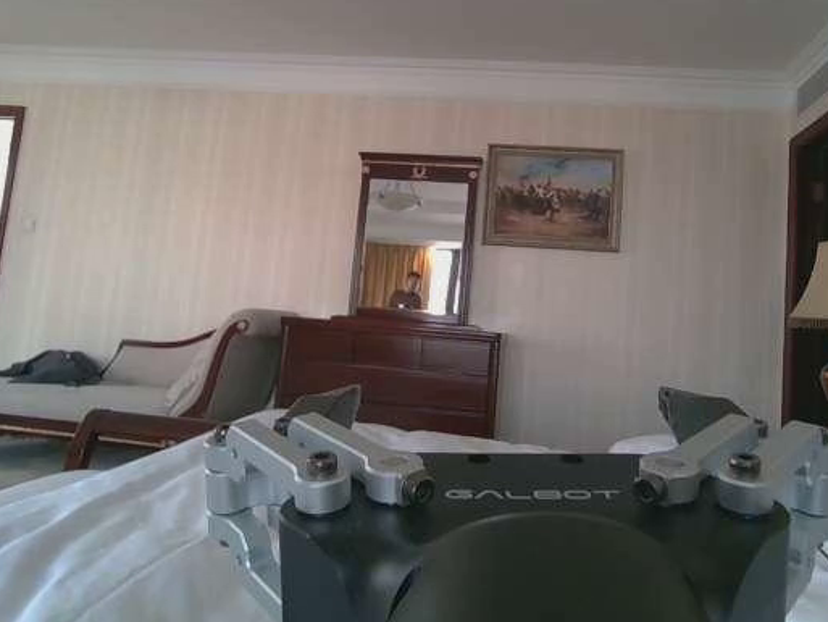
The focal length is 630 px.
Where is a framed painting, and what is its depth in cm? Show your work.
Pixel: (554, 196)
Opposite edges: (487, 195), (621, 201)
Span in the image = √((621 − 487)² + (201 − 195)²) = 134 px
Real span ≈ 79.8 cm
Depth = focal length × real span ÷ span in the image = 630 × 79.8 ÷ 134 = 375.2 cm
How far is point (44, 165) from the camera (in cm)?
413.0
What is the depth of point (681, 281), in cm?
366.4
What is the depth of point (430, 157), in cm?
380.2
